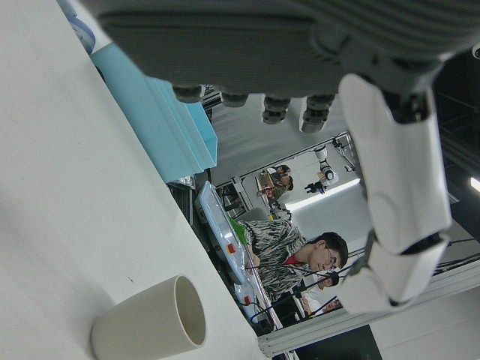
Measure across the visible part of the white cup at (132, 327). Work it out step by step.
Actual size: about 12.0 cm
Opposite edges: (92, 340), (202, 307)
Size in pixels = sqrt((202 - 92)^2 + (340 - 307)^2) = 115 px
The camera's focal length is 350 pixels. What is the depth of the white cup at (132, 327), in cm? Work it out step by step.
Depth = focal length * actual size / size in pixels = 350 * 12.0 / 115 = 36.5 cm
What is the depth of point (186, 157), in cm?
75.3
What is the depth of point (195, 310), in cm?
40.7
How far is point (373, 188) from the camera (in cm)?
9.2
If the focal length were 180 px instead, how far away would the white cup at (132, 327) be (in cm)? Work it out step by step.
Depth = focal length * actual size / size in pixels = 180 * 12.0 / 115 = 18.8 cm
